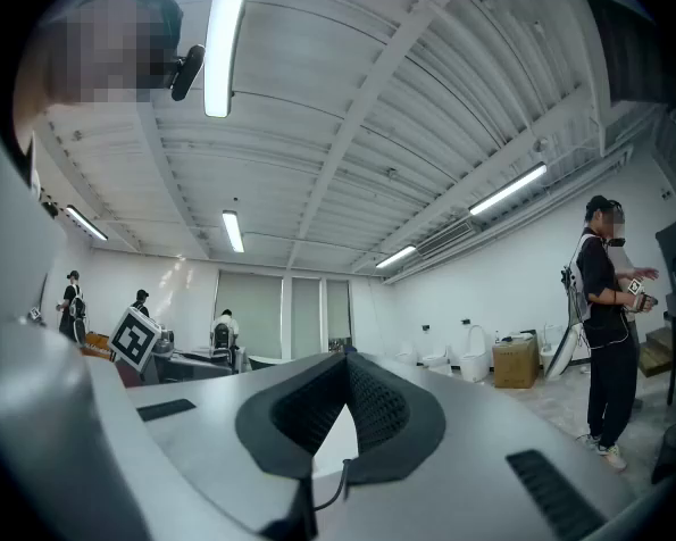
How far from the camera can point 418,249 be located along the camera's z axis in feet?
11.895

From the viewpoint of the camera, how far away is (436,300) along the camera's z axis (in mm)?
3976

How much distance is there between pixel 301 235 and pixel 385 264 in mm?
2054

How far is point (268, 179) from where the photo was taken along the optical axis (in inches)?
77.18

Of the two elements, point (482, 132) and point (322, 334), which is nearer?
point (482, 132)

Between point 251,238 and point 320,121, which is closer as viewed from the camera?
point 320,121

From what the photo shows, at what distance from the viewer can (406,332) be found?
4793 millimetres

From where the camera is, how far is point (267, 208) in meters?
2.487

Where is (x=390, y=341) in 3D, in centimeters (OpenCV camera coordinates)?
(155.5, 214.0, 483.6)

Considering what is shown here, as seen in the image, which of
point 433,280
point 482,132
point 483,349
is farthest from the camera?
point 433,280

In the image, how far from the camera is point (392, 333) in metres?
4.969

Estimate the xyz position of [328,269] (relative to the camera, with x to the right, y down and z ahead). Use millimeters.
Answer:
(-248, -16, 4674)

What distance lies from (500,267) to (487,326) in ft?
3.994

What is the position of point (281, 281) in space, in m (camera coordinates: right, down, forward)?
(-1.505, 0.285, 4.471)

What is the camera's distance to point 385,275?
17.688ft

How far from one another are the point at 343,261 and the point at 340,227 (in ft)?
5.298

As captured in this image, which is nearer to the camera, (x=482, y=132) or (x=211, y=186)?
(x=482, y=132)

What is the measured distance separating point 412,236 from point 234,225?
3284mm

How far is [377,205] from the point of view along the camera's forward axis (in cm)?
252.4

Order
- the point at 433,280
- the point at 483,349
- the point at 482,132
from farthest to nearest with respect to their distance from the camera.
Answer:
the point at 433,280 → the point at 483,349 → the point at 482,132

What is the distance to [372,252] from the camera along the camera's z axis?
387.3cm

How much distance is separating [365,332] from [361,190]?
12.484 feet

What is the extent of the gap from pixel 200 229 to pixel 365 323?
4.459 meters
